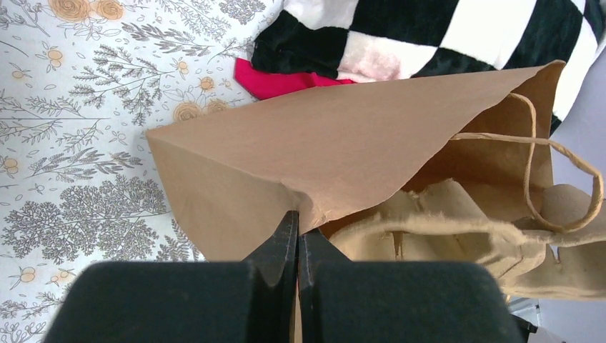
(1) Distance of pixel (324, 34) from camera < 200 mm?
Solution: no
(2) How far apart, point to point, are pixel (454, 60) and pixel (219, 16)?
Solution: 379 mm
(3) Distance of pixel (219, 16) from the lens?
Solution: 452 mm
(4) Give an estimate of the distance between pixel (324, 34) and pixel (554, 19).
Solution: 401 mm
